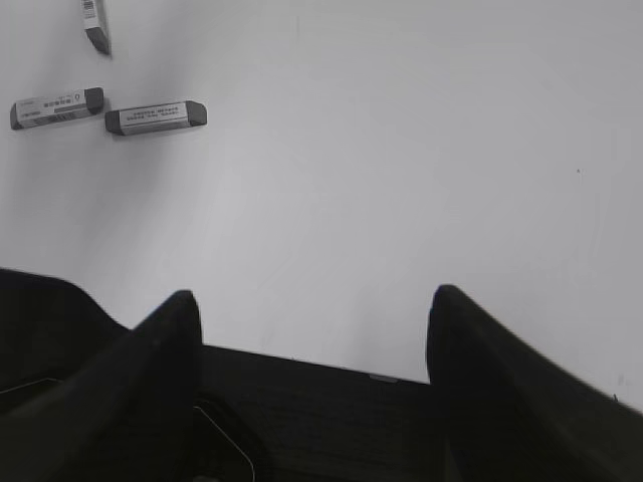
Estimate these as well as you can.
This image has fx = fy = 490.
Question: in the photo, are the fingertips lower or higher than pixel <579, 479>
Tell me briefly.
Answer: The fingertips are higher in the photo.

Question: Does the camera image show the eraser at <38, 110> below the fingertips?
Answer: No.

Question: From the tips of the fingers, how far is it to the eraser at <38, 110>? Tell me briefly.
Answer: The eraser at <38, 110> is 30 centimetres away.

